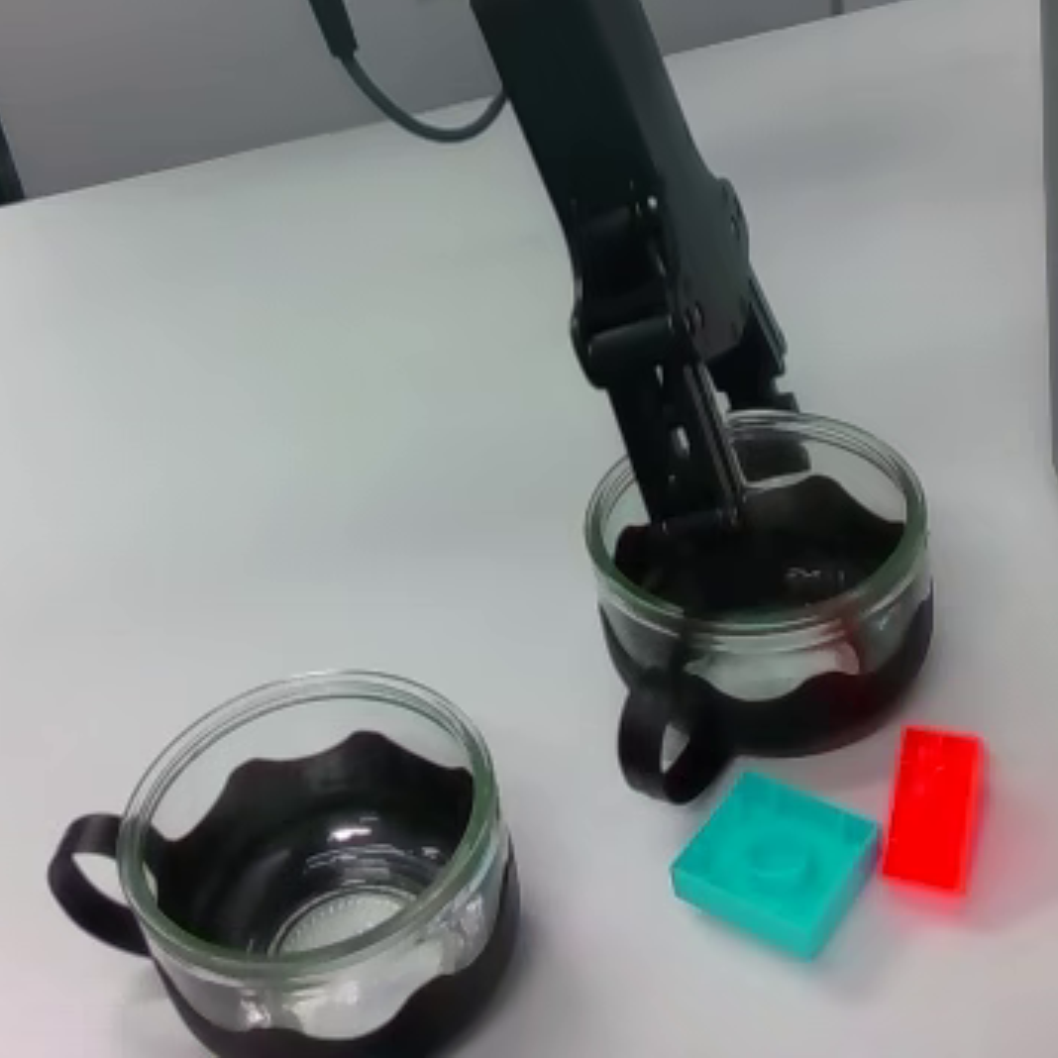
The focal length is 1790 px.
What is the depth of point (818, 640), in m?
0.375
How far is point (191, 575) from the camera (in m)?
0.493
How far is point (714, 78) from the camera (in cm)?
68.6
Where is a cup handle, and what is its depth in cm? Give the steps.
Location: (658, 702)
Endpoints: (673, 673), (673, 803)
Span in the image = 803 - 673 = 130 px
Real span ≈ 2.8 cm
Depth = focal length · real span / span in the image = 1790 · 2.8 / 130 = 38.6 cm
